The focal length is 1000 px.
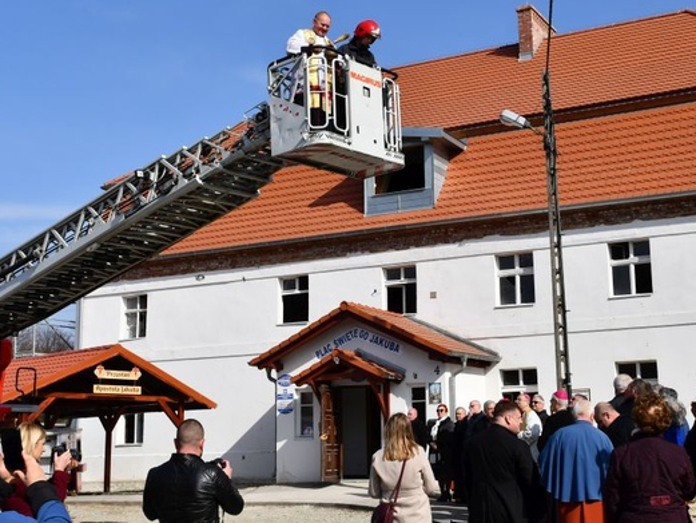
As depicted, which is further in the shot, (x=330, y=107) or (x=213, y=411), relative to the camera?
(x=213, y=411)

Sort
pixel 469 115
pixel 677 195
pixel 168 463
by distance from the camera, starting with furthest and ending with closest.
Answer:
pixel 469 115
pixel 677 195
pixel 168 463

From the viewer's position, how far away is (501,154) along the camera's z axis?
2489cm

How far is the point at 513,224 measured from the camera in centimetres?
2355

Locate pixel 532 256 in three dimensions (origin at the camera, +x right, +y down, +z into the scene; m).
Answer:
(4.36, -0.13, 23.42)

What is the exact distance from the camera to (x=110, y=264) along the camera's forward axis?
13.4 m

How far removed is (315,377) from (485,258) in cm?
498

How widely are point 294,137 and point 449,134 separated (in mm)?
14952

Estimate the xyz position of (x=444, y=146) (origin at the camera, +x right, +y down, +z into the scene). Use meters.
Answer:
(2.47, -2.95, 25.46)

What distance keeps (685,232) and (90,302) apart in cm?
1713

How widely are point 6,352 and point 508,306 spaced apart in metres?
12.9

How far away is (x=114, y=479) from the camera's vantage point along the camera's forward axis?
27.9 meters

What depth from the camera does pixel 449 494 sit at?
17917 millimetres

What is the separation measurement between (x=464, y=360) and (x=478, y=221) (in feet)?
12.1

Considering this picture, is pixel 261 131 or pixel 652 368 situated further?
pixel 652 368

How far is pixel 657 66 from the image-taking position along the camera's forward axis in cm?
2467

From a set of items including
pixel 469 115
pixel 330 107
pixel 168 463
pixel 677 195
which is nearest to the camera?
pixel 168 463

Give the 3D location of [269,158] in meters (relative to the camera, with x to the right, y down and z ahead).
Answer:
(-0.95, -1.25, 12.12)

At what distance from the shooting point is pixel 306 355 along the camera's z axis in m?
24.0

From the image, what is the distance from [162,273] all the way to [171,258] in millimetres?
626

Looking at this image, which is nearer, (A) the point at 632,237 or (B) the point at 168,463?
(B) the point at 168,463

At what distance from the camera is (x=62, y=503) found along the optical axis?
4345 mm

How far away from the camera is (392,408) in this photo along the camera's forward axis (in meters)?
22.9
